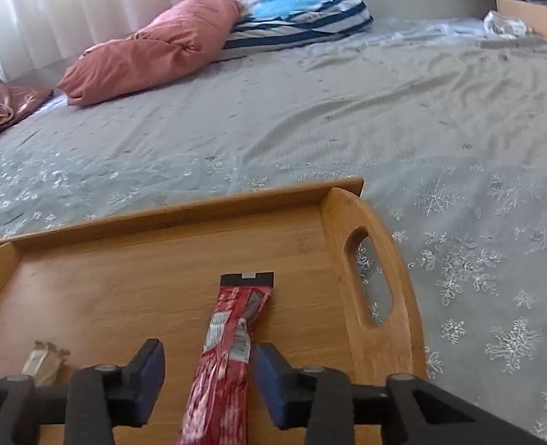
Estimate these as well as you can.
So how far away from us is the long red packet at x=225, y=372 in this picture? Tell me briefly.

That's 0.189 m.

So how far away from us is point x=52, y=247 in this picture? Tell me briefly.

That's 0.365 m.

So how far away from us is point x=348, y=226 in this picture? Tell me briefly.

That's 0.291 m.

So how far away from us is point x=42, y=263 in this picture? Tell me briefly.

That's 0.346 m.

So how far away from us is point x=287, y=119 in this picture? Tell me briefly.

That's 0.564 m.

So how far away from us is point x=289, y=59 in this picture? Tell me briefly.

That's 0.985 m.

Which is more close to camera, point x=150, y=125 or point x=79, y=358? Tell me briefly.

Pretty sure it's point x=79, y=358.

